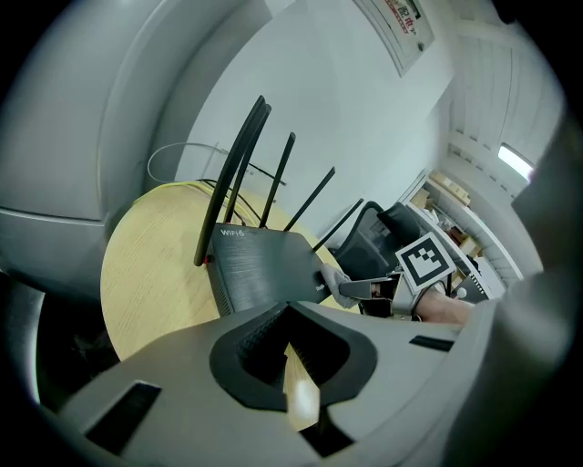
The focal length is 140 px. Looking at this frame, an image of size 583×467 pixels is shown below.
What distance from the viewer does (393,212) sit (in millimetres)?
754

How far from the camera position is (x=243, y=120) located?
358mm

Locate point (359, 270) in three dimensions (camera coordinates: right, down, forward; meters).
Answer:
(0.503, 0.278, 0.910)

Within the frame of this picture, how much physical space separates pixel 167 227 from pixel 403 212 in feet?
3.600

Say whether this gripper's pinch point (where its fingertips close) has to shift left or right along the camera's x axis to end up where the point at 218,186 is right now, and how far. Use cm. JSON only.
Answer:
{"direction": "left", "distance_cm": 7.8}

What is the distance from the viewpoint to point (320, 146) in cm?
52.0

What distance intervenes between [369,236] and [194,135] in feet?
3.463

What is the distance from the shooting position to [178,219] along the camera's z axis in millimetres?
210

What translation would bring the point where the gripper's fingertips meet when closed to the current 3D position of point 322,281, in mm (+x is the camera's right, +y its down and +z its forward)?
(62, 51, 166)

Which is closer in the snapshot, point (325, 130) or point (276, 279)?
point (276, 279)

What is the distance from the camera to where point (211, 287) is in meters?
0.167

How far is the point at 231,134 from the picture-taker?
37.5 cm

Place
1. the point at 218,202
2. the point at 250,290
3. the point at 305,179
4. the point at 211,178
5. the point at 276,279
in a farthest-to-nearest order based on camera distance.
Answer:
the point at 305,179 → the point at 211,178 → the point at 276,279 → the point at 250,290 → the point at 218,202

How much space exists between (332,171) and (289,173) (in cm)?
31.2

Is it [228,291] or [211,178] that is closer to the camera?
[228,291]

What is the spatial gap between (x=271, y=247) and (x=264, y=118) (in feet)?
0.666

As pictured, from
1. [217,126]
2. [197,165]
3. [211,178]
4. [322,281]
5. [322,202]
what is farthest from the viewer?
[322,202]

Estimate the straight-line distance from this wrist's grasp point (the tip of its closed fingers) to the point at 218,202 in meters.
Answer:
0.117

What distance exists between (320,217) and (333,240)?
0.357 meters

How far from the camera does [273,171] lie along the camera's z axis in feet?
1.718

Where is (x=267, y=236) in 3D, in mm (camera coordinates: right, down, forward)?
(-44, 9, 269)

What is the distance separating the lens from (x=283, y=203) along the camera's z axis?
0.660 m

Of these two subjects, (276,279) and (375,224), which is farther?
(375,224)

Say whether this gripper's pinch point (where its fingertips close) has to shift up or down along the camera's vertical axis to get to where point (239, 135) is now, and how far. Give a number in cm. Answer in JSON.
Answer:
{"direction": "up", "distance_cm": 13.9}

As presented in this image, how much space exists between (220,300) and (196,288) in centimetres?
4.4

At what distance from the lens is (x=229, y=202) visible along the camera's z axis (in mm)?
212

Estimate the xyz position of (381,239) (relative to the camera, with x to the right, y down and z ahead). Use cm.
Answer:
(63.8, 5.2, 85.3)
